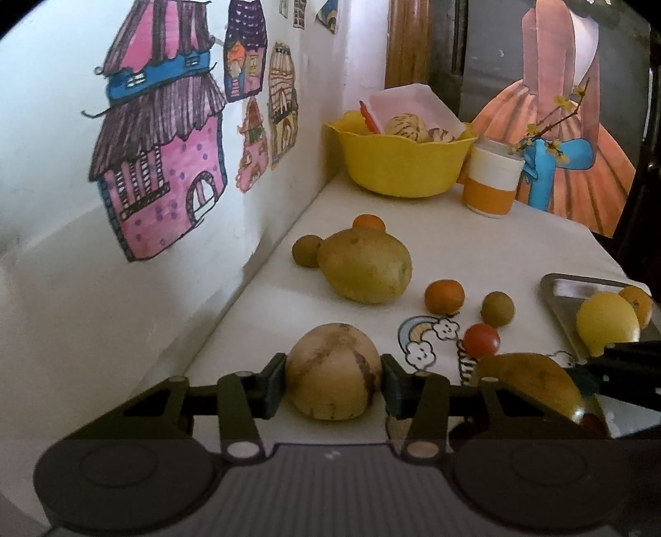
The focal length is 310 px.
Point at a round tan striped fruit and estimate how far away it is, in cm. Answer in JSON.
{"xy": [334, 364], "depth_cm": 12.8}
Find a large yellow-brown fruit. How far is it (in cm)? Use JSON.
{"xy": [368, 267], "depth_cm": 19.5}
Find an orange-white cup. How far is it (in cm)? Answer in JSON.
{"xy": [494, 170], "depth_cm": 35.2}
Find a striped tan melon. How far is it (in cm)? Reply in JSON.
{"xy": [407, 125], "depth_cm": 30.7}
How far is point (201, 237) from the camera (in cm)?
14.3
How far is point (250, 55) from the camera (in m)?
0.133
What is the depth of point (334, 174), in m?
0.461
